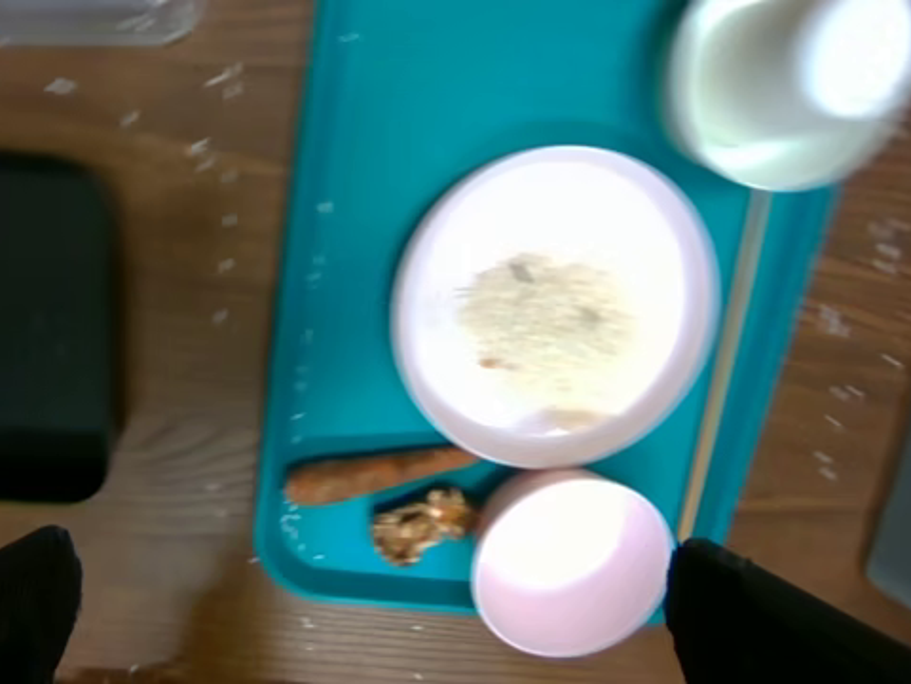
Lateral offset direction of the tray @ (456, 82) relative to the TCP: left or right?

Right

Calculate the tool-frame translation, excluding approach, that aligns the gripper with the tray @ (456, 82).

Right by 1.7 inches; up by 2.1 inches

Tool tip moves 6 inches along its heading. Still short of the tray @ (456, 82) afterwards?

Yes

